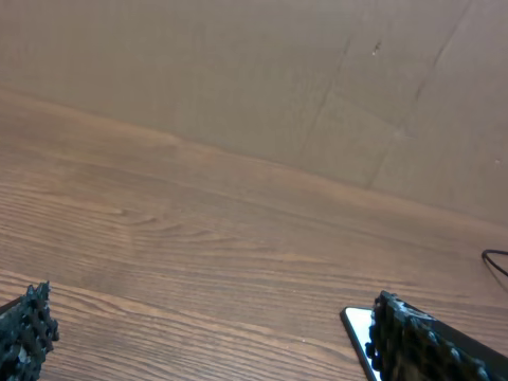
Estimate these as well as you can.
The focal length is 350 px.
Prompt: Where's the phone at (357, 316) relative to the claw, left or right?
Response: right

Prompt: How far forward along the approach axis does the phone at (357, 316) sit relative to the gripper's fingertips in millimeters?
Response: 179

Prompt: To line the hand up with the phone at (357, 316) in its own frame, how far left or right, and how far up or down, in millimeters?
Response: right by 140 / down by 188

